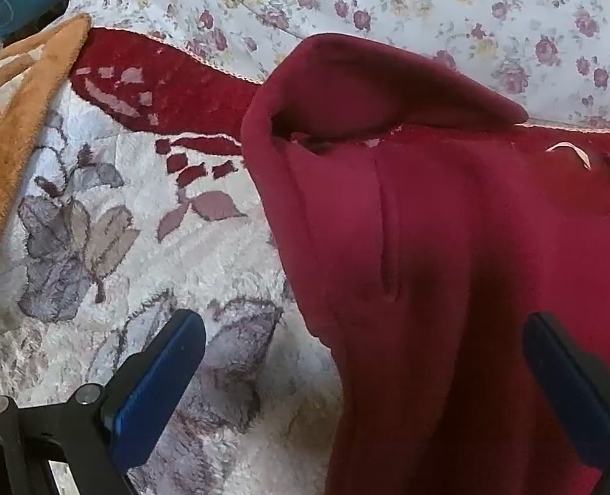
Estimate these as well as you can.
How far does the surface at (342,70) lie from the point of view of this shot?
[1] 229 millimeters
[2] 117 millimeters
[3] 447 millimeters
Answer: 1
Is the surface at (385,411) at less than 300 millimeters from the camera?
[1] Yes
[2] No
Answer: 1
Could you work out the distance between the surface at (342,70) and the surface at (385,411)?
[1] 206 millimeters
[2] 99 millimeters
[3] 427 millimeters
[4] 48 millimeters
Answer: 1
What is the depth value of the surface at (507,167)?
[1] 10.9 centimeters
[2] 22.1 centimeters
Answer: 2
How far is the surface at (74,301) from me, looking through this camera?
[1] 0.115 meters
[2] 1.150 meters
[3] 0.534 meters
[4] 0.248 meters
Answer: 4
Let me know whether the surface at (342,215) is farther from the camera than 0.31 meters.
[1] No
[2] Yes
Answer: 1
